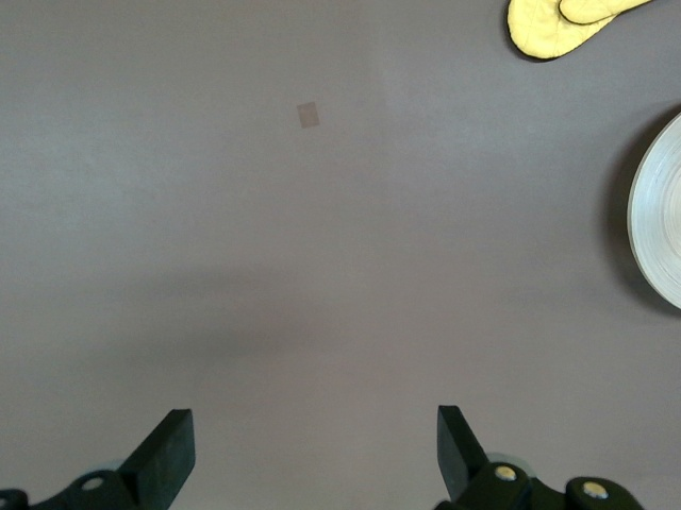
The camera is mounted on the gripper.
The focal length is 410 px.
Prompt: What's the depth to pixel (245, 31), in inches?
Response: 20.2 inches.

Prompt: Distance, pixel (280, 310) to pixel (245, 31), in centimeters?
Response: 36.5 centimeters.

